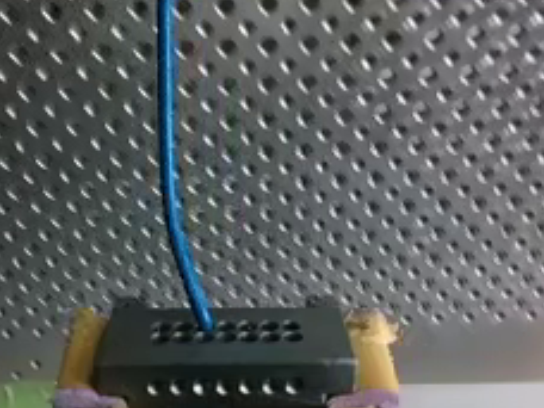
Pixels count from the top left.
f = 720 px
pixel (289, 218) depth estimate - 15.5 inches.
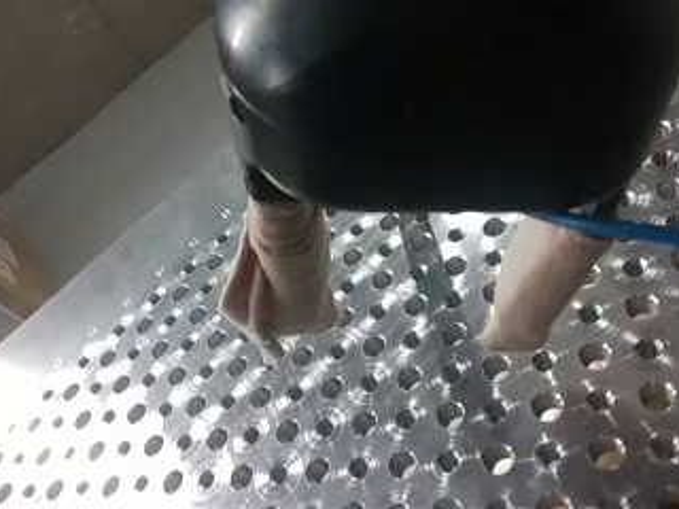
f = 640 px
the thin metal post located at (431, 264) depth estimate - 8.9 inches.
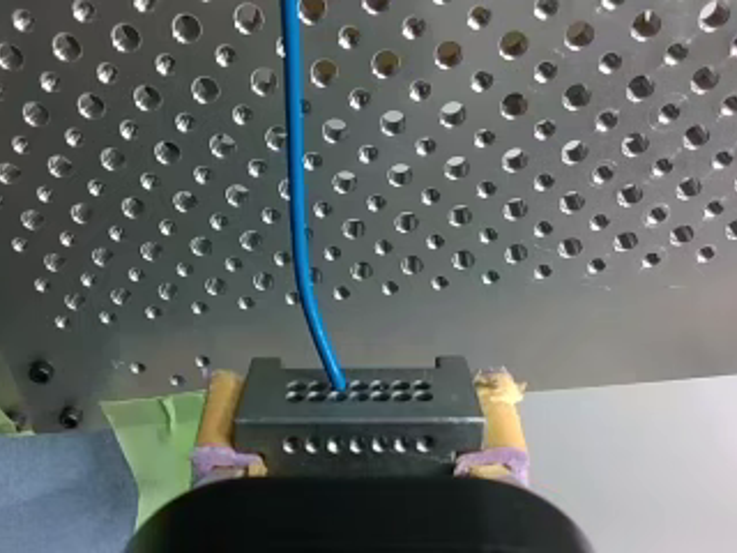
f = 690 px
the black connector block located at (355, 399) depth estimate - 4.2 inches.
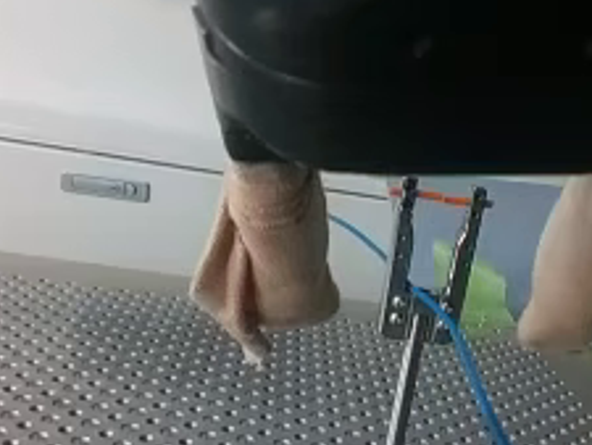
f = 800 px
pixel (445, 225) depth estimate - 38.5 inches.
